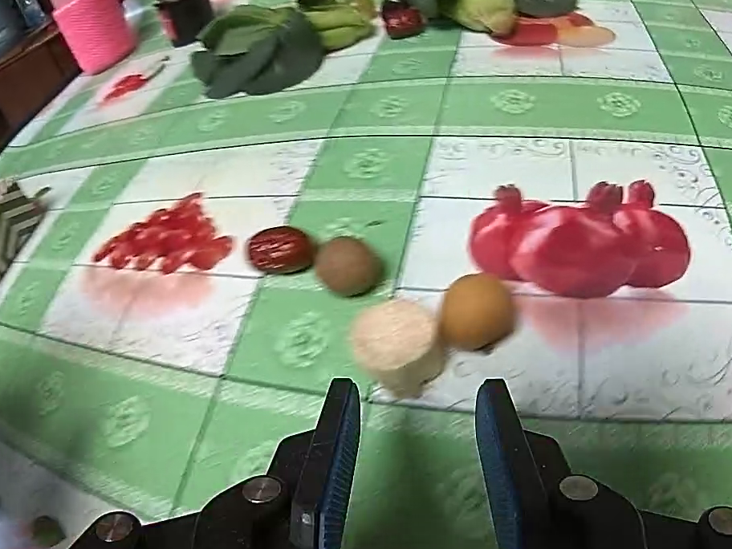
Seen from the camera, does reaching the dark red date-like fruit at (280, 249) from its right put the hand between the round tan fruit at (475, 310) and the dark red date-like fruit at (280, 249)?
yes

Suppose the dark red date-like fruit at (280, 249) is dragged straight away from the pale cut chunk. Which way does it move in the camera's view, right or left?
left

